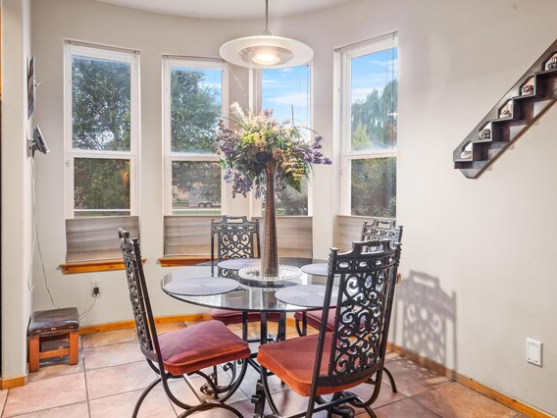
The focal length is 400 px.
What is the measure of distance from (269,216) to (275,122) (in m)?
0.57

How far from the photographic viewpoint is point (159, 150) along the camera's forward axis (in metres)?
3.84

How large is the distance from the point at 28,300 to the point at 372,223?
8.86ft

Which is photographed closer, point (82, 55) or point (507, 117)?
point (507, 117)

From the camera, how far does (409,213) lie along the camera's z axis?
3.08 metres

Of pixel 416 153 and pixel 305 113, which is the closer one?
pixel 416 153

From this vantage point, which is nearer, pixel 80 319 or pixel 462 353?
pixel 462 353

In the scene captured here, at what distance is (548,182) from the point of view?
219cm

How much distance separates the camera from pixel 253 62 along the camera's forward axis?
2.56m

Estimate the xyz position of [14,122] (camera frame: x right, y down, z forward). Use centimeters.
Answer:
(-168, -55, 258)

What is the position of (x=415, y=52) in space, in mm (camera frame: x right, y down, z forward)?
(1019, -1165, 3003)

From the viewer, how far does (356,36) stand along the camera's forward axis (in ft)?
11.5

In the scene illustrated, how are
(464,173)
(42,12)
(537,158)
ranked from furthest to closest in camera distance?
(42,12), (464,173), (537,158)

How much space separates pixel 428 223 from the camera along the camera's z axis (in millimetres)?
2920

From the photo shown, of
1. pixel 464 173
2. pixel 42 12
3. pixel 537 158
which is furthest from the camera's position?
pixel 42 12

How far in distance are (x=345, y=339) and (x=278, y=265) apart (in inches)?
38.3

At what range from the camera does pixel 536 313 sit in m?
2.25

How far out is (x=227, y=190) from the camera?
4034mm

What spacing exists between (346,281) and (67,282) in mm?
2818

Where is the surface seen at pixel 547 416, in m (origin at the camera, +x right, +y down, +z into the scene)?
(1.48, 1.14, 2.21)

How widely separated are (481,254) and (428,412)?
1.01 metres

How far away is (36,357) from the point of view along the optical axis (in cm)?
287

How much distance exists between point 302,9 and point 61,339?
345 centimetres
